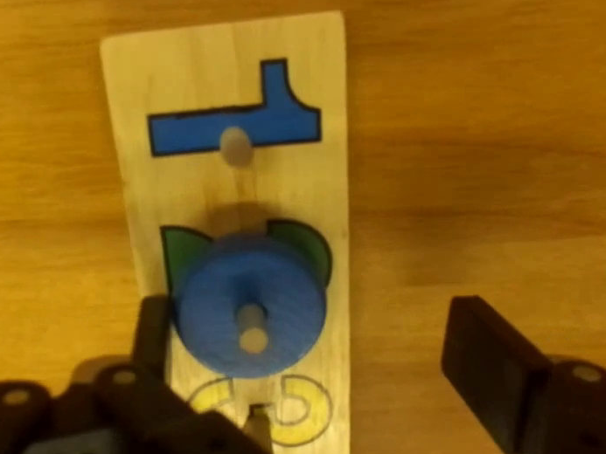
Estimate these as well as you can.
> Can you measure the point at column 523, row 402 to the pale wooden holder near column 184, row 188?
8.6 cm
> Can you measure the point at column 282, row 279 to the point at column 339, row 86?
4.6 cm
> Can you measure the point at column 238, row 336 to the point at column 191, row 122?
5.1 cm
> Can you measure the point at column 574, row 54 to the point at column 392, row 362?
8.9 cm
> How far into the scene is the pale wooden holder near column 184, row 188, counting from the camera?
15.2 cm
> Give me the depth of the point at column 282, row 279.
14.7 cm
> Please tell me the depth of the point at column 238, row 336 as seen from the camera.
14.7 cm
> In this picture, how far from the camera is the point at column 574, row 54?
16.0 cm
